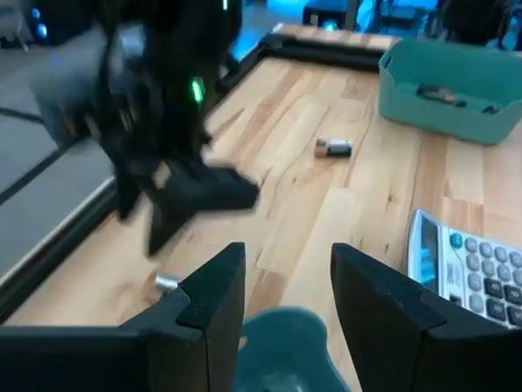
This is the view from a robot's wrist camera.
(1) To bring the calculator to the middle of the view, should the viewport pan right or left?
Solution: Right
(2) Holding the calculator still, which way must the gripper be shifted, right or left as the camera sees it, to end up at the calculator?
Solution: Right
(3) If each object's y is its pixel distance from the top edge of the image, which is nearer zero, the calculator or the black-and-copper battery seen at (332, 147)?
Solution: The black-and-copper battery
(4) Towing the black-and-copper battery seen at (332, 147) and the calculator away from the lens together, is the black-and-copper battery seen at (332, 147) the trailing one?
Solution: No
